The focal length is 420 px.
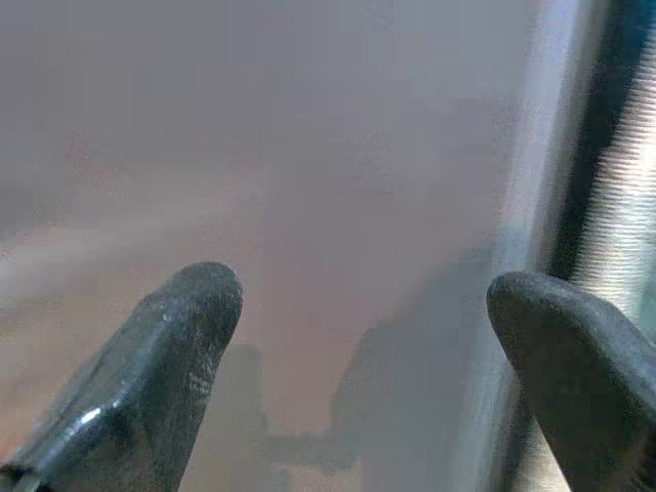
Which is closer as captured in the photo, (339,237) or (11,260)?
(339,237)

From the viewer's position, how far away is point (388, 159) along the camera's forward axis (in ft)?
0.53

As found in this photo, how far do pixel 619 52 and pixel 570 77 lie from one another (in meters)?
0.01

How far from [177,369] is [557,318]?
66mm

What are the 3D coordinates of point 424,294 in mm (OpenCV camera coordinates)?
(39, 20, 177)

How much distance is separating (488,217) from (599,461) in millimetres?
106

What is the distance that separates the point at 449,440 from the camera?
0.20m

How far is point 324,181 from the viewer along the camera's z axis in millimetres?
174

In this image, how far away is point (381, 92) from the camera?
15.6 cm

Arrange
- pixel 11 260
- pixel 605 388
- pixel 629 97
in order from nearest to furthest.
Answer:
pixel 605 388 < pixel 629 97 < pixel 11 260

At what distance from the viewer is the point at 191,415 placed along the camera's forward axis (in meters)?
0.07

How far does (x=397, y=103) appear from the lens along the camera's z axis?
0.15 metres

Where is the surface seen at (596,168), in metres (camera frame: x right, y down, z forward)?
(0.093, -0.028, 0.147)

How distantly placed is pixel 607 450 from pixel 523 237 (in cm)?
10.6

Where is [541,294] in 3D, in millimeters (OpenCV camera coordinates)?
(41, 9, 82)

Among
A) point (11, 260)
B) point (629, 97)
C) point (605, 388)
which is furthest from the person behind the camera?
point (11, 260)

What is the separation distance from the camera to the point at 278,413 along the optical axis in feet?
0.73

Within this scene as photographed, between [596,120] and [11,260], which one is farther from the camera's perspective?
[11,260]

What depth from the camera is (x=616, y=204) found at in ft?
0.49

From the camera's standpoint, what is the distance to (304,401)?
0.21m

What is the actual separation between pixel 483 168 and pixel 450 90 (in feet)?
0.10

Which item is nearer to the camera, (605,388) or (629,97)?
(605,388)
